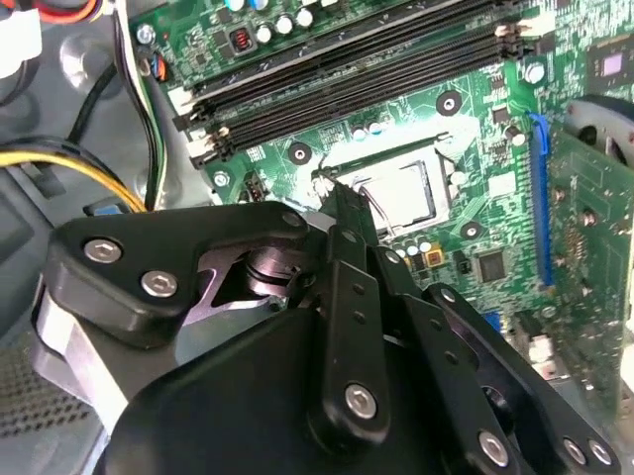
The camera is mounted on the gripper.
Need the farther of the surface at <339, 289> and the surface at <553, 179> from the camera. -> the surface at <553, 179>
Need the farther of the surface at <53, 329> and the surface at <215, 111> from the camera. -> the surface at <215, 111>
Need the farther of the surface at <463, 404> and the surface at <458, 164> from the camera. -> the surface at <458, 164>
